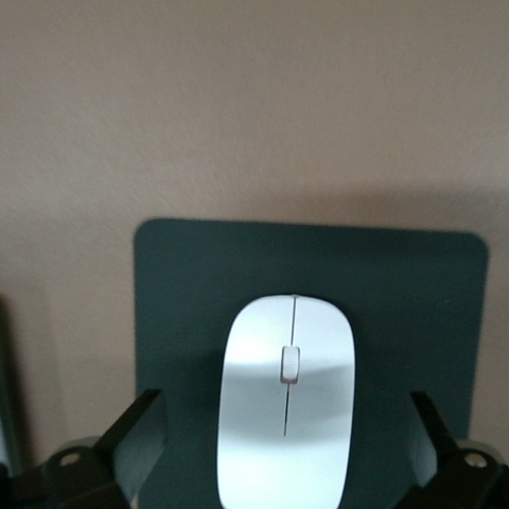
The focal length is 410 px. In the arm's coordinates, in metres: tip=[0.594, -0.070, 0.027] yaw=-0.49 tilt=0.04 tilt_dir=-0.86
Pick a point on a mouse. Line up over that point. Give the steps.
Mouse: at (288, 398)
Where the gripper would land: (286, 404)
Gap right in the picture ≈ 0.001 m
Gap up in the picture ≈ 0.003 m
Picture right, in the arm's axes = (cos(yaw), sin(yaw)) = (cos(-0.49), sin(-0.49)) = (0.882, -0.471)
Picture up, in the arm's axes = (-sin(yaw), cos(yaw)) = (0.471, 0.882)
Move = gap right · picture right + gap up · picture up = 0.001 · (0.882, -0.471) + 0.003 · (0.471, 0.882) = (0.002, 0.002) m
New position = tip + move = (0.594, -0.070) + (0.002, 0.002) = (0.596, -0.068) m
Length of the move = √(0.002² + 0.002²) = 0.003 m
Lined up before the move (within 0.02 m)? 0.003 < 0.02, so yes
